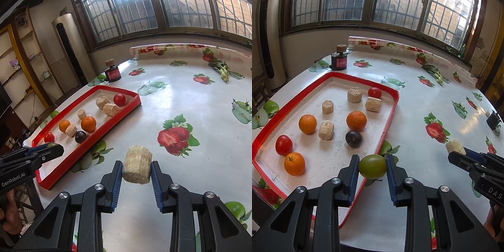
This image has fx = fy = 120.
The tray located at (102, 136) further away than the surface at (88, 38)? True or false?
false
What's the z-distance of the surface at (45, 109) from the camera? Measure in cm. No need to be exact.
181
Please identify which of the surface at (139, 31) and the beige straw block located at (137, 167) is nearest the camera.
beige straw block located at (137, 167)
Which is closer: the surface at (196, 103), the surface at (141, 165)?
surface at (141, 165)
Measure how far the surface at (139, 31) and the tray located at (102, 136) are from each other. Measure in cm. No need to be exact.
164
distance camera the surface at (191, 112)
Measure in cm. No need to be exact.
22
